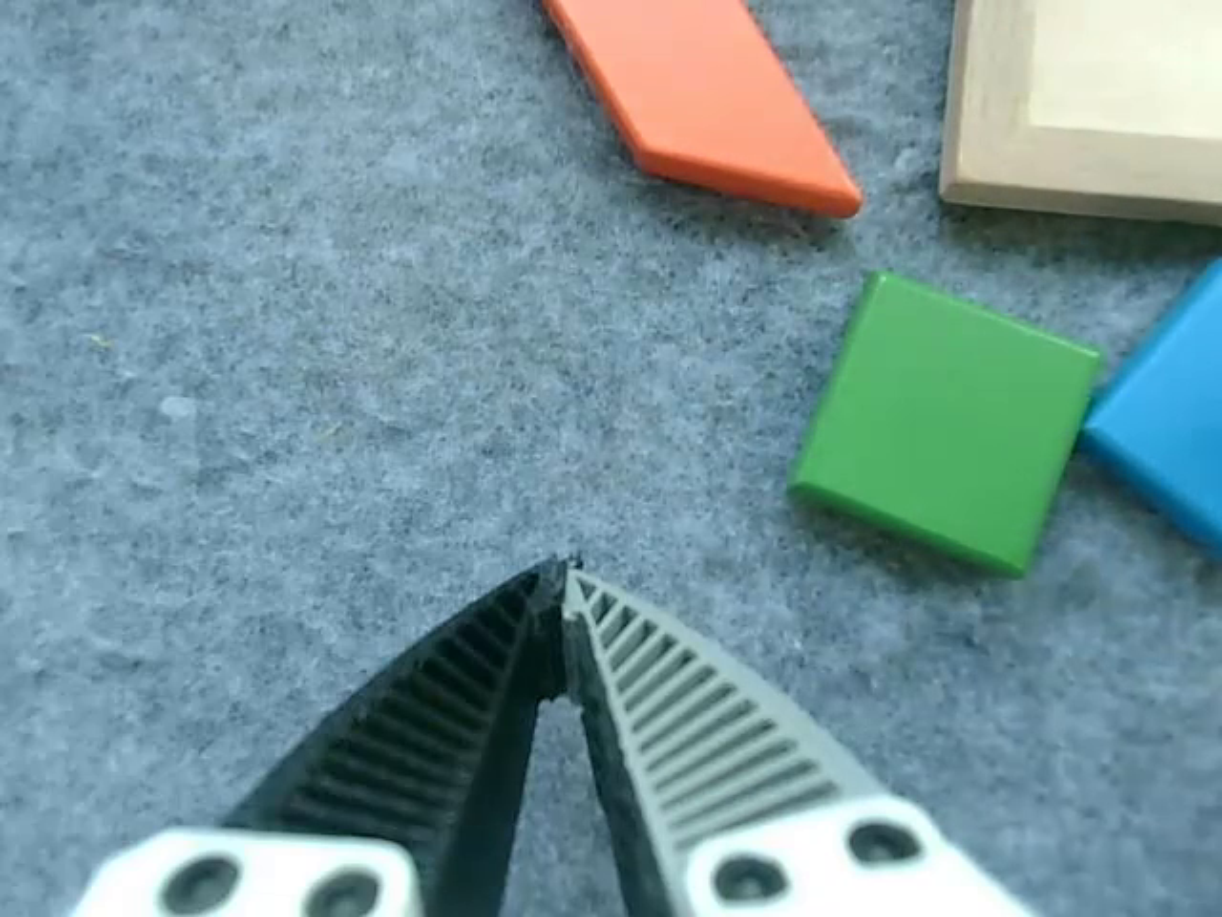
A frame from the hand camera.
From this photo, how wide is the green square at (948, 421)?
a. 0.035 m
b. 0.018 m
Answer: a. 0.035 m
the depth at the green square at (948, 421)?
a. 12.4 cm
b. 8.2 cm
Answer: a. 12.4 cm
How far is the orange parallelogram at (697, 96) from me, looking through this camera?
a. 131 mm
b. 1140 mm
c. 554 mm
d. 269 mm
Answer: a. 131 mm
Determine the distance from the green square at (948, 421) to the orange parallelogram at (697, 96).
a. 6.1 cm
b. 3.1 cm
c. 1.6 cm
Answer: a. 6.1 cm
